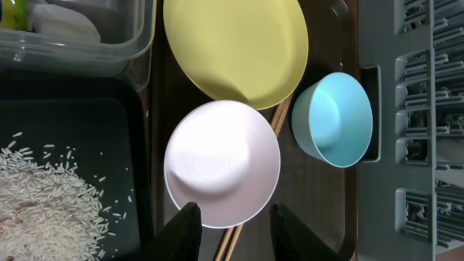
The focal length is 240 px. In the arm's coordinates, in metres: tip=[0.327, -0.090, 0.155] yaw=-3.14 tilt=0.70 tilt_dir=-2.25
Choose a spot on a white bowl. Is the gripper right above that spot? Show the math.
White bowl: pixel (222, 155)
Spot straight below the gripper: (166, 177)
Offset right in the image ≈ 0.070 m
Offset up in the image ≈ 0.018 m
Image right, in the arm's axes = (cos(yaw), sin(yaw)) = (cos(-3.14), sin(-3.14)) = (-1.000, -0.002)
Image up, in the arm's axes = (-sin(yaw), cos(yaw)) = (0.002, -1.000)
Move = offset right · image right + offset up · image up = 0.070 · (-1.000, -0.002) + 0.018 · (0.002, -1.000) = (-0.070, -0.018) m
New position = tip + move = (0.327, -0.090) + (-0.070, -0.018) = (0.257, -0.108) m
Length of the move = √((-0.070)² + (-0.018)²) = 0.072 m
Lined up (within 0.02 m)? 0.072 ≥ 0.02, so no
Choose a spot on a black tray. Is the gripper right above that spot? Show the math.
Black tray: pixel (80, 113)
Spot straight below the gripper: (166, 177)
Offset right in the image ≈ -0.069 m
Offset up in the image ≈ 0.055 m
Image right, in the arm's axes = (cos(yaw), sin(yaw)) = (cos(-3.14), sin(-3.14)) = (-1.000, -0.002)
Image up, in the arm's axes = (-sin(yaw), cos(yaw)) = (0.002, -1.000)
Move = offset right · image right + offset up · image up = -0.069 · (-1.000, -0.002) + 0.055 · (0.002, -1.000) = (0.069, -0.055) m
New position = tip + move = (0.327, -0.090) + (0.069, -0.055) = (0.396, -0.145) m
Length of the move = √(0.069² + (-0.055)²) = 0.088 m
Lined up (within 0.02 m)? 0.088 ≥ 0.02, so no
